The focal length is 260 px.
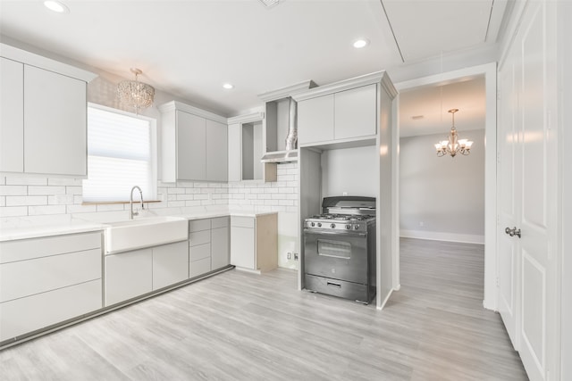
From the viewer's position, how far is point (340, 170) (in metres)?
3.50

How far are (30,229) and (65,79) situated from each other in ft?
4.72

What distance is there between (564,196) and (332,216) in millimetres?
2151

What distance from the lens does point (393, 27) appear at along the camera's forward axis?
2.25 metres

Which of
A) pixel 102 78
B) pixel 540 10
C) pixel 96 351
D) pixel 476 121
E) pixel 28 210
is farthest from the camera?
pixel 476 121

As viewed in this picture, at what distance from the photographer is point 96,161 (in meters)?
3.08

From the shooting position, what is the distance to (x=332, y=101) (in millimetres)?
2885

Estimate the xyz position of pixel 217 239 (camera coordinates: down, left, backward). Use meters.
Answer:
(0.72, 1.00, -3.76)

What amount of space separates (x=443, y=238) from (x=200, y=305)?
5967 millimetres

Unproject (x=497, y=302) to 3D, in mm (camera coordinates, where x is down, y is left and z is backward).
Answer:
(1084, -2052, -2486)

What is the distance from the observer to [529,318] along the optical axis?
59.9 inches

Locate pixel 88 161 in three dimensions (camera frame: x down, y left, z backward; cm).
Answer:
(-34, 228, -295)

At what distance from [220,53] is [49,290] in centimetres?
272

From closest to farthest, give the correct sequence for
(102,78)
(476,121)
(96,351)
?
(96,351)
(102,78)
(476,121)

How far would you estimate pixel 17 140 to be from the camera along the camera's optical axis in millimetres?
2215

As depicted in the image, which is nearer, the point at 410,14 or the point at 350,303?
the point at 410,14

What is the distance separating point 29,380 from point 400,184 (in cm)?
722

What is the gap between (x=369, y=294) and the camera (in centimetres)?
271

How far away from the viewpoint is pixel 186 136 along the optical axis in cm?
371

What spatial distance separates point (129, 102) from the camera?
9.85 feet

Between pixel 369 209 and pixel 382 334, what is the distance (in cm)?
139

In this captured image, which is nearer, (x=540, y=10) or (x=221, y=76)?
(x=540, y=10)

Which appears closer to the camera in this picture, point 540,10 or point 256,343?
point 540,10
